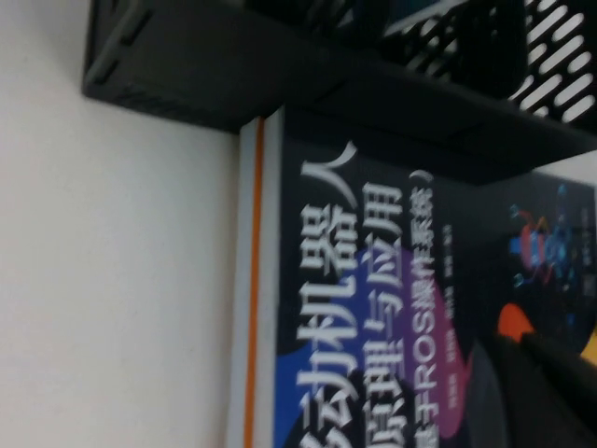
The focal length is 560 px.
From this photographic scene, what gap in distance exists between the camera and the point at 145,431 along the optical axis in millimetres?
254

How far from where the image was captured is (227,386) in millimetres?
278

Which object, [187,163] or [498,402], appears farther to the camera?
[187,163]

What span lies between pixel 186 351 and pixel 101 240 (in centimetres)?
6.6

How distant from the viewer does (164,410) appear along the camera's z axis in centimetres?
26.1

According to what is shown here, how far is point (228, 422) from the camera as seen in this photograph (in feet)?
0.879

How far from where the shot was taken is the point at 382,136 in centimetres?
28.2

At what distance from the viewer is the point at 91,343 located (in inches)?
9.94

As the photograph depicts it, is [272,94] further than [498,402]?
Yes

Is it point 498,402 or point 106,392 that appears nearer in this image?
point 498,402

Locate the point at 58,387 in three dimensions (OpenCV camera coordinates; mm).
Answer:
(-100, 67, 241)

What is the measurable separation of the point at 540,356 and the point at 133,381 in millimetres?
202

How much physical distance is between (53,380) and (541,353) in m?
0.207

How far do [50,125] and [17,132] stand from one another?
15mm

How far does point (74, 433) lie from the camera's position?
0.239m

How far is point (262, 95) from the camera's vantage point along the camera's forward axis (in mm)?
249

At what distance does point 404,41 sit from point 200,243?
17.1cm

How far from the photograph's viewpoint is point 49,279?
250mm

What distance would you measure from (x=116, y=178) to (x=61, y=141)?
1.15 inches

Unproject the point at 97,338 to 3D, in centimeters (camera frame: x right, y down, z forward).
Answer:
(-8.8, 4.8, 25.4)

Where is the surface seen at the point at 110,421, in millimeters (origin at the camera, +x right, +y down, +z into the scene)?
(-81, 83, 248)
